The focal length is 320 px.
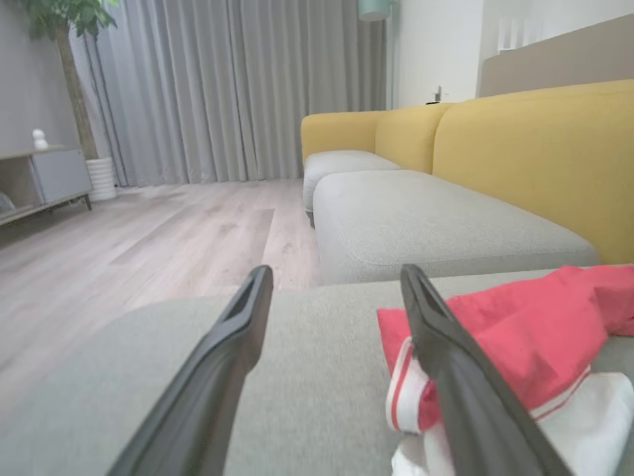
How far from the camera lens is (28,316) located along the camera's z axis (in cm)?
113.7

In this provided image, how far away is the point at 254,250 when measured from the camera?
5.335ft

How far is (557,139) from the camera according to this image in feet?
2.648

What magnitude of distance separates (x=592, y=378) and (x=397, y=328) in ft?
0.565

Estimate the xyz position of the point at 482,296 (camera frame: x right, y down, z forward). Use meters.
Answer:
(0.175, 0.062, 0.327)

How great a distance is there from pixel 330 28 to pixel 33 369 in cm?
356.8

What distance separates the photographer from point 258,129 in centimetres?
355.5

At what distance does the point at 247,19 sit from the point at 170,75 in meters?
0.938

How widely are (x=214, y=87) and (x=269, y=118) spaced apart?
0.615m

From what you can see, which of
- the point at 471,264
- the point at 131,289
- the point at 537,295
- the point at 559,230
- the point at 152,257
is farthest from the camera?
the point at 152,257

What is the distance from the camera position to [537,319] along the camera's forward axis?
0.262 meters

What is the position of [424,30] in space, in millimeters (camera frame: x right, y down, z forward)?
(797, -1533, 2366)

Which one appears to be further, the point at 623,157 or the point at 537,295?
the point at 623,157

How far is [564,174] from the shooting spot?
782 millimetres

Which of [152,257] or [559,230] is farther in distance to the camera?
[152,257]

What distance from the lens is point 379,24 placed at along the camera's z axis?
10.862ft

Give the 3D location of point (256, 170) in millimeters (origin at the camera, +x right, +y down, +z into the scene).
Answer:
(-665, -744, 3683)

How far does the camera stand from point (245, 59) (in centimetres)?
333.7

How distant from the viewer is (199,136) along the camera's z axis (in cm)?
353.2

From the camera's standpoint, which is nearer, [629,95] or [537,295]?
[537,295]

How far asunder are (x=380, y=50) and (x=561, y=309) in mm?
3758

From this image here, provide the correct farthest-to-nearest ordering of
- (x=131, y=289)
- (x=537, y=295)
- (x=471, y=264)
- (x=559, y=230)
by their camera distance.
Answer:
(x=131, y=289), (x=559, y=230), (x=471, y=264), (x=537, y=295)

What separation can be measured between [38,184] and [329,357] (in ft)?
8.408
